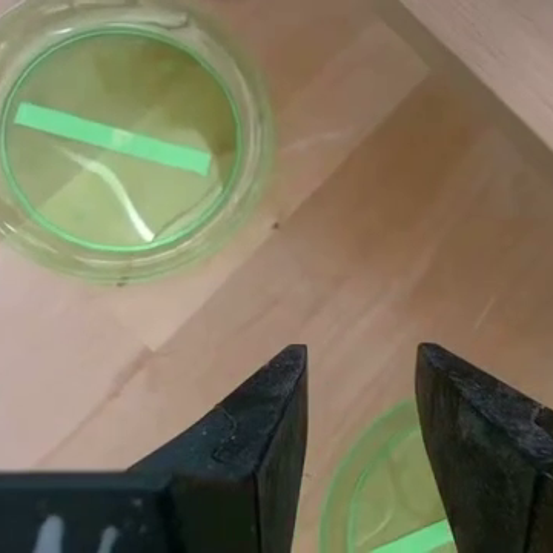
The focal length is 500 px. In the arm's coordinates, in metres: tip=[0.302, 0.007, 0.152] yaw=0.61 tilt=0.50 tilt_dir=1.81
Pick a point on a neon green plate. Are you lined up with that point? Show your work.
Neon green plate: at (111, 120)
Where the gripper would land: (290, 352)
Offset right in the image ~ -0.096 m
Offset up in the image ~ 0.121 m
Image right, in the arm's axes = (cos(yaw), sin(yaw)) = (cos(0.61), sin(0.61)) = (0.820, 0.573)
Image up, in the arm's axes = (-sin(yaw), cos(yaw)) = (-0.573, 0.820)
Move = offset right * image right + offset up * image up = -0.096 * (0.820, 0.573) + 0.121 * (-0.573, 0.820) = (-0.148, 0.044) m
Target = tip + move = (0.302, 0.007) + (-0.148, 0.044) = (0.154, 0.051) m
Length of the move = sqrt((-0.148)**2 + 0.044**2) = 0.154 m
Lined up (within 0.02 m)? 0.154 >= 0.02, so no
